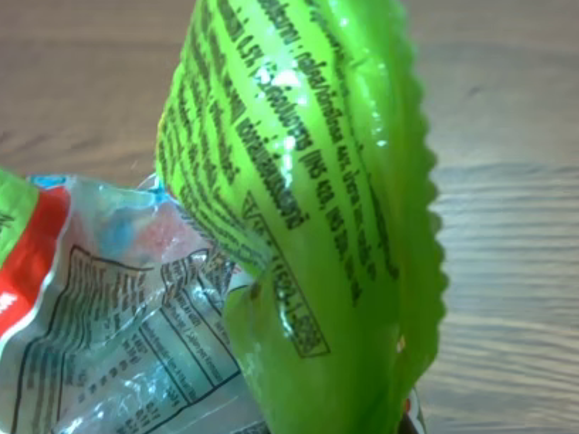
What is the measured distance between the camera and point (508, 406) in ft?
1.008

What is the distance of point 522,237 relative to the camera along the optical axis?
0.323 m

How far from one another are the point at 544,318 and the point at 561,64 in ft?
0.644

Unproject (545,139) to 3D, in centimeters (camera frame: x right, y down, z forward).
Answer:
(19.5, -5.9, 33.1)

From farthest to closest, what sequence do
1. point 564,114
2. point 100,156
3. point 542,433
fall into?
point 100,156
point 564,114
point 542,433

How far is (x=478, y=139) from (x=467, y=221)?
6.5 cm

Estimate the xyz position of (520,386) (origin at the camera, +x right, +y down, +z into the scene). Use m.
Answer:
(0.163, 0.120, 0.308)

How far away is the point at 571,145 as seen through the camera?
32.6 cm

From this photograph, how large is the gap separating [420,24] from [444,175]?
128 mm

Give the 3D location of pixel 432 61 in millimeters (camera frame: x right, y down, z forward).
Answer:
(115, -125, 359)

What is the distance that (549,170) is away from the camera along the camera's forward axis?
32.7 cm

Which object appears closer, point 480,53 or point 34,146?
point 480,53

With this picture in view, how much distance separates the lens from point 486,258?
1.070ft

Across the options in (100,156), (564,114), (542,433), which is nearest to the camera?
(542,433)

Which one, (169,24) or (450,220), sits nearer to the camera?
(450,220)

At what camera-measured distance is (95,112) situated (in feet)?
1.357

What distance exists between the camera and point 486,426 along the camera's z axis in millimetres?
308

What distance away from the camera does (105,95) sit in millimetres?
414

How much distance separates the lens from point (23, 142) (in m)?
0.423

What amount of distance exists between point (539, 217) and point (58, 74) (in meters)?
0.420

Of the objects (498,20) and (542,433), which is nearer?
(542,433)

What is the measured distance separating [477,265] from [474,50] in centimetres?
17.2

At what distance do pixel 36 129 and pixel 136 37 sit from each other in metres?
0.118
